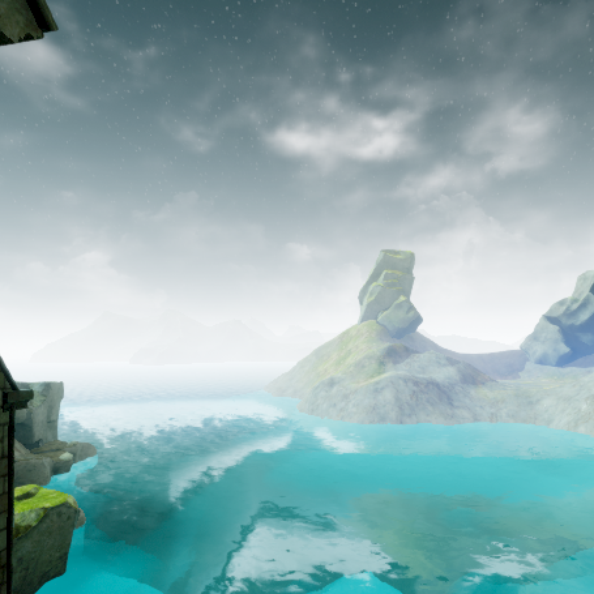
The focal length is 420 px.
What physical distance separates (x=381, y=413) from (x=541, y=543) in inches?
742

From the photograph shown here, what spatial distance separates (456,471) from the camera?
32.7m

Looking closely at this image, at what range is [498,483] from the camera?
31.0m

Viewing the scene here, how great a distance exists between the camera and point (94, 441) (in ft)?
215

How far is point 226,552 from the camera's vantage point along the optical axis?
28546mm

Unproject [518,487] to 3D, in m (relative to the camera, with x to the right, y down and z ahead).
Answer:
(16.31, 14.08, 29.55)

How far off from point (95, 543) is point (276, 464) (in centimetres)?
2179

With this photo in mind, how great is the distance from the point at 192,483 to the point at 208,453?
10.6m

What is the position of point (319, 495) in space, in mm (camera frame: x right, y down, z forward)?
(1806, 16204, 32652)

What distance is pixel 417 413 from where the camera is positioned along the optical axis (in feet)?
135

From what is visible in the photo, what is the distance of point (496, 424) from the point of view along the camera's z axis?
40262 mm

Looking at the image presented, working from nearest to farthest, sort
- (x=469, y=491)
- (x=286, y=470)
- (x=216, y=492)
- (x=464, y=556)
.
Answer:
(x=464, y=556) < (x=469, y=491) < (x=286, y=470) < (x=216, y=492)

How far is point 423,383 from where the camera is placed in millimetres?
45003

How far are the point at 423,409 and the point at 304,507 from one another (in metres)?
16.4

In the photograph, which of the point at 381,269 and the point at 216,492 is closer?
the point at 216,492

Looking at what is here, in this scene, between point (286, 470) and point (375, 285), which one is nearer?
point (286, 470)

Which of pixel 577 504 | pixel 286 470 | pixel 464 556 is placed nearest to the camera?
pixel 464 556

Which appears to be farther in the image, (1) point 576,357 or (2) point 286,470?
(1) point 576,357

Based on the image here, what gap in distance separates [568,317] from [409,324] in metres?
24.1

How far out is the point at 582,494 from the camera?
1060 inches

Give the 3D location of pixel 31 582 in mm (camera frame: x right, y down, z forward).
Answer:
(-7651, 8276, 11400)

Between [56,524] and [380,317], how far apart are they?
62.9 m

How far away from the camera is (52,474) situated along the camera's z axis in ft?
81.5
